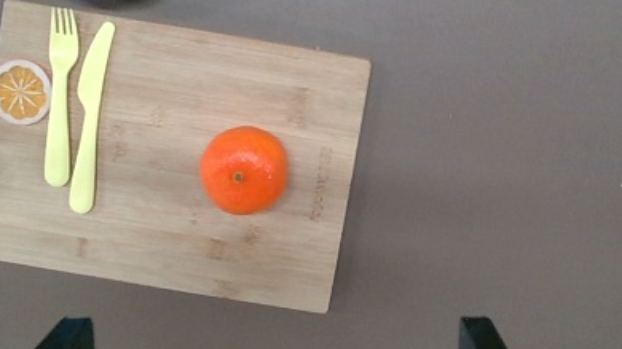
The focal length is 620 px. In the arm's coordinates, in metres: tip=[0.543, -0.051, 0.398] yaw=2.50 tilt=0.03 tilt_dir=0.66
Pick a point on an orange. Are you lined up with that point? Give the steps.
Orange: pixel (243, 166)
Going straight down, the gripper lands at: (310, 114)
Gap right in the picture ≈ -0.054 m
Gap up in the picture ≈ -0.033 m
Picture right, in the arm's axes = (cos(yaw), sin(yaw)) = (cos(2.50), sin(2.50)) = (-0.801, 0.598)
Picture up, in the arm's axes = (-sin(yaw), cos(yaw)) = (-0.598, -0.801)
Move = gap right × picture right + gap up × picture up = -0.054 × (-0.801, 0.598) + (-0.033) × (-0.598, -0.801) = (0.063, -0.006) m
Target = tip + move = (0.543, -0.051) + (0.063, -0.006) = (0.606, -0.057) m
Distance to move = √(0.063² + (-0.006)²) = 0.063 m
Lined up (within 0.02 m)? 0.063 ≥ 0.02, so no
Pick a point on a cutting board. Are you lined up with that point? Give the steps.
Cutting board: pixel (182, 83)
Going straight down, the gripper lands at: (310, 114)
Gap right in the picture ≈ -0.113 m
Gap up in the picture ≈ 0.029 m
Picture right, in the arm's axes = (cos(yaw), sin(yaw)) = (cos(2.50), sin(2.50)) = (-0.801, 0.598)
Picture up, in the arm's axes = (-sin(yaw), cos(yaw)) = (-0.598, -0.801)
Move = gap right × picture right + gap up × picture up = -0.113 × (-0.801, 0.598) + 0.029 × (-0.598, -0.801) = (0.073, -0.091) m
Target = tip + move = (0.543, -0.051) + (0.073, -0.091) = (0.616, -0.142) m
Distance to move = √(0.073² + (-0.091)²) = 0.117 m
Lined up (within 0.02 m)? 0.117 ≥ 0.02, so no
